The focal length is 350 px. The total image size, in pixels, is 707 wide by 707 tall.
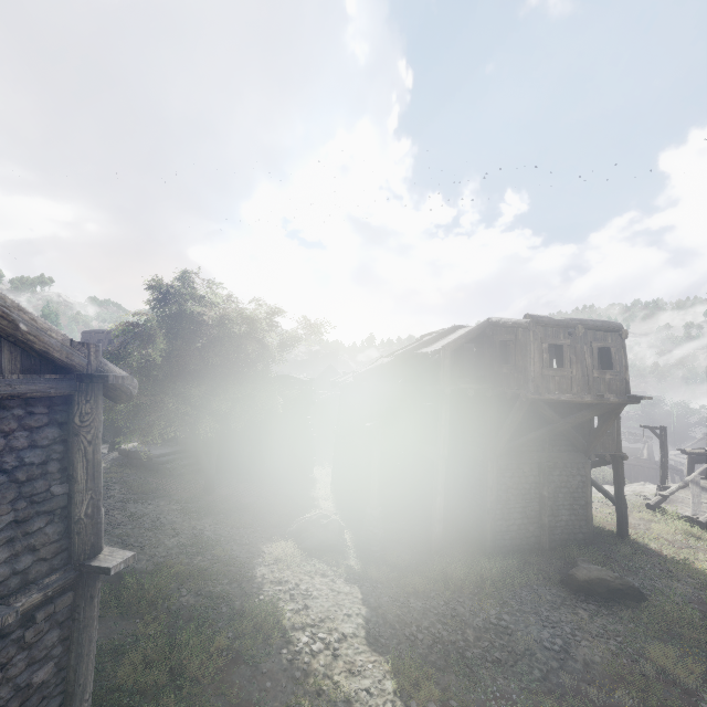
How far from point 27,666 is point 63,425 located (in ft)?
10.5

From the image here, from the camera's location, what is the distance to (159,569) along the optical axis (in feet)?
36.2

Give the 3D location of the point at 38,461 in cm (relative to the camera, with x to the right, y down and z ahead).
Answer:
(-446, 152, 500)

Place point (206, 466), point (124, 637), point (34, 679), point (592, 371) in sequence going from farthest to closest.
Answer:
1. point (206, 466)
2. point (592, 371)
3. point (124, 637)
4. point (34, 679)

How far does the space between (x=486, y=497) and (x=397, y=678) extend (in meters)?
8.22

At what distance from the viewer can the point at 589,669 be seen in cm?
886

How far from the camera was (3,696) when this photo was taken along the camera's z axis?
4.54 m

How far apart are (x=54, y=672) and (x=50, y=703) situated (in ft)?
1.46

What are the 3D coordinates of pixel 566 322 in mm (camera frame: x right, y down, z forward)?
(8309, -1230, 13812)

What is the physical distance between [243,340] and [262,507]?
8.09m

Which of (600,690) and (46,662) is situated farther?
(600,690)

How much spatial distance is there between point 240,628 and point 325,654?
85.0 inches

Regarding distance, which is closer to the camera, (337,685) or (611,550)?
(337,685)

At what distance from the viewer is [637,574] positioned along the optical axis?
1328 centimetres

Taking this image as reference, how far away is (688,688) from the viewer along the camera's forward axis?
8.31 metres

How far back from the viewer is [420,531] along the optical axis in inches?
627

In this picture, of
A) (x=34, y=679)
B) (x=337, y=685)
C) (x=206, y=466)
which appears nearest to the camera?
(x=34, y=679)

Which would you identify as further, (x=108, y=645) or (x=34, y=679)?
(x=108, y=645)

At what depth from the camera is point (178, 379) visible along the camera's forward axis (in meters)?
16.8

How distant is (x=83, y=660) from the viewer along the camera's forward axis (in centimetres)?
554

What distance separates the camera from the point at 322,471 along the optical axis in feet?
89.6

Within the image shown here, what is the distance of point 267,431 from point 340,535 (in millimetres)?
14360

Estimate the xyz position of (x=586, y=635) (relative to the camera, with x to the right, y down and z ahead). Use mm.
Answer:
(6537, 7934, 9938)
